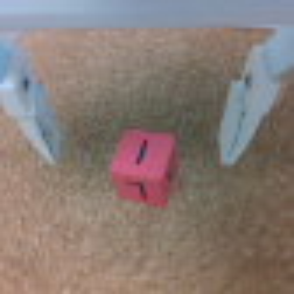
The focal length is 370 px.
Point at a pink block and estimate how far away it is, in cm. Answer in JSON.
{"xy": [141, 166], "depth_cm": 22.4}
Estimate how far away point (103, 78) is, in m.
0.329
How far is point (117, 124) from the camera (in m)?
0.295
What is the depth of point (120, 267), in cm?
22.5
